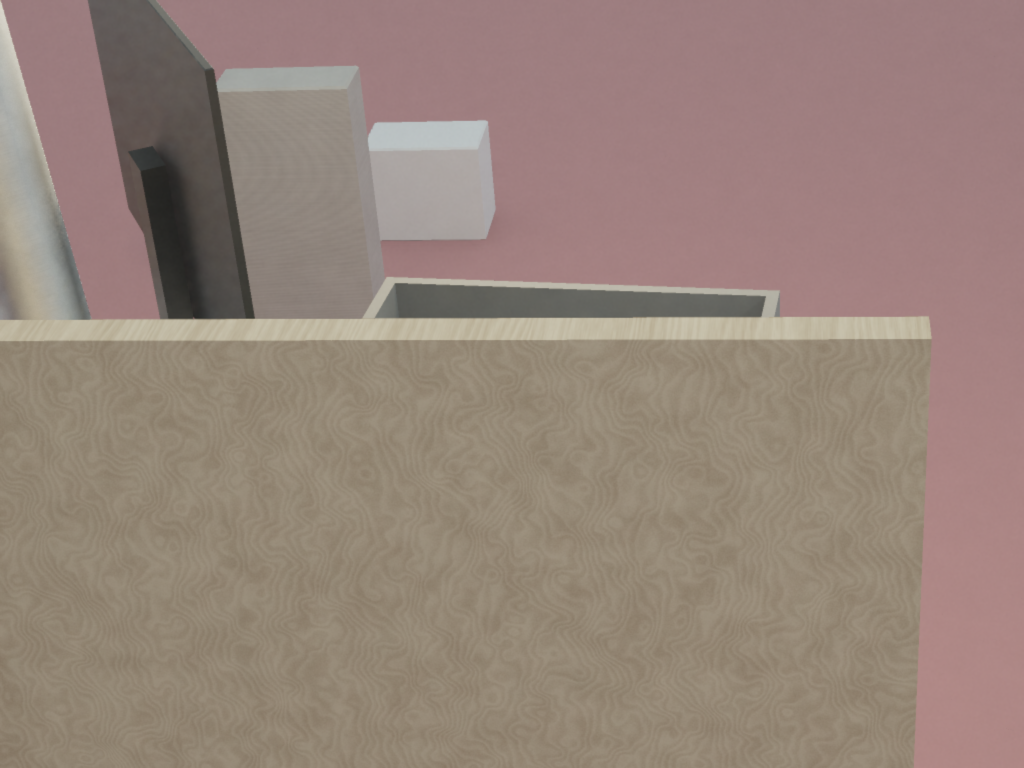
the spot at column 611, row 295 compared to the spot at column 490, row 272, nearer - The spot at column 611, row 295
depth of the spot at column 576, row 299 - 1.88 metres
distance camera to the spot at column 64, row 337 - 0.86 metres
measured depth of the spot at column 139, row 275 - 3.76 metres
the spot at column 594, row 308 range from camera - 1.88 metres
